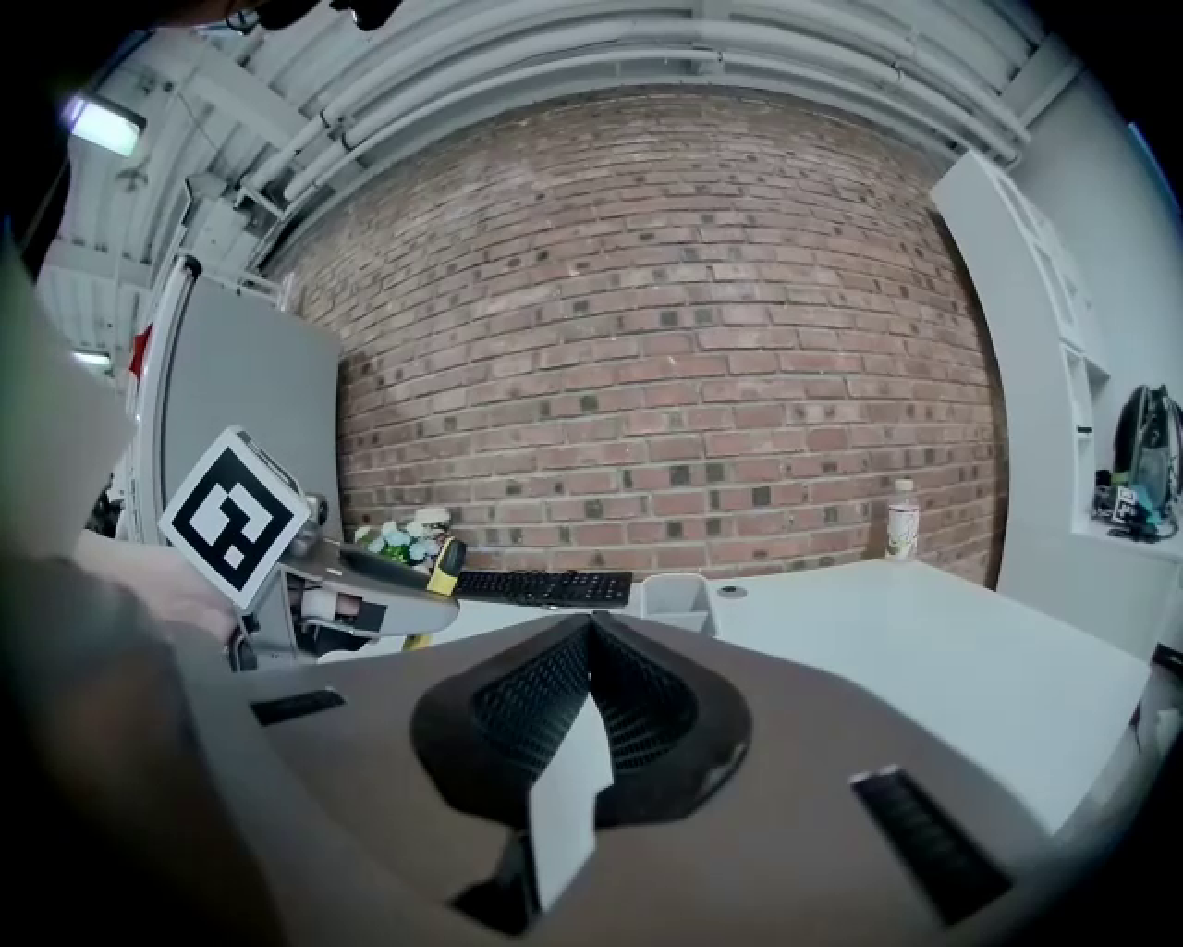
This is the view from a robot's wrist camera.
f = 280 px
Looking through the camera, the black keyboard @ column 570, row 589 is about 51.9 cm away.
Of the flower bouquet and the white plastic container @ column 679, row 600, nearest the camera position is the white plastic container.
